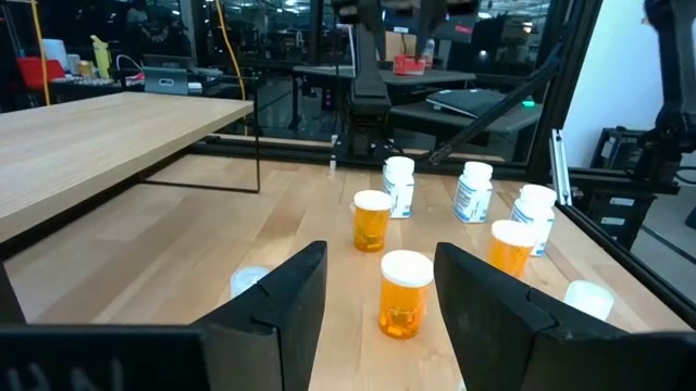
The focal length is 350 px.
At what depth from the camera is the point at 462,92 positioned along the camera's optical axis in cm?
119.6

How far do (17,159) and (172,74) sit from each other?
1.74 metres

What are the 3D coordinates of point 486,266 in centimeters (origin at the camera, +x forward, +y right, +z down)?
(8.6, 3.3, 1.7)

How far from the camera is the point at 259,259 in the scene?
0.41 meters

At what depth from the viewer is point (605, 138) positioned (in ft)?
10.46

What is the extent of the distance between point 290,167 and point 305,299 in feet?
2.12

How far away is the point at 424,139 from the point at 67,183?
93.8 cm

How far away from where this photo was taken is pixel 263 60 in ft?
9.65

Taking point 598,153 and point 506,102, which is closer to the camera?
point 506,102

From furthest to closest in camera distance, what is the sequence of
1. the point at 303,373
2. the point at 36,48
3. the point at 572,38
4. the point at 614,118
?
the point at 614,118 > the point at 36,48 > the point at 572,38 > the point at 303,373

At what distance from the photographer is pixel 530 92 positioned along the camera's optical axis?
0.67m

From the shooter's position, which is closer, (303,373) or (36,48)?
(303,373)

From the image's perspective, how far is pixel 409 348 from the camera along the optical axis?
304 mm

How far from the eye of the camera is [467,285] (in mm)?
81

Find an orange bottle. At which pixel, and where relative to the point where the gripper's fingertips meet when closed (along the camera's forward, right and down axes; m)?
(405, 293), offset (0.181, 0.035, 0.059)

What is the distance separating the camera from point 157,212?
0.50m

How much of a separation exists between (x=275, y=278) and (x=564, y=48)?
74.5cm

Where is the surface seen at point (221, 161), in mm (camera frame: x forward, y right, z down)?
(718, -265, -77)
